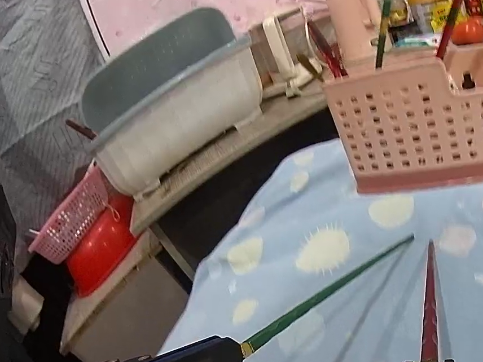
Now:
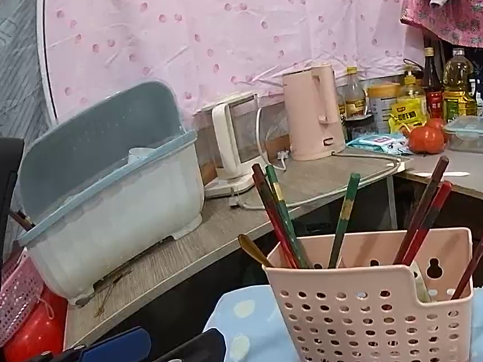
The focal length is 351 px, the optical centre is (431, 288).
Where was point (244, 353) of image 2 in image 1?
[303, 184]
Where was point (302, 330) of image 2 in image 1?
[354, 137]
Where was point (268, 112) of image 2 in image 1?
[315, 26]
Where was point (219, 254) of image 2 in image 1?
[281, 126]
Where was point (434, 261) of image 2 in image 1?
[467, 76]
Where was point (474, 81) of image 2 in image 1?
out of view
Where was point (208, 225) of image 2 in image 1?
[268, 114]
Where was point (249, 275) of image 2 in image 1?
hidden
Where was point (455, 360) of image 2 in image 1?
out of view
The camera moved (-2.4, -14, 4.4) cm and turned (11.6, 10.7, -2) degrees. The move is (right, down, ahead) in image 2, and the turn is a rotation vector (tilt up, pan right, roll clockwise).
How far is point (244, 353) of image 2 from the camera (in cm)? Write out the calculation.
In image 1: (303, 184)
Lens distortion: too large to triangulate
Depth by eye ≈ 38.0 cm
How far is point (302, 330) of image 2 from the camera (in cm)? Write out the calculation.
In image 1: (354, 137)
Lens distortion: too large to triangulate
Depth by eye ≈ 32.2 cm
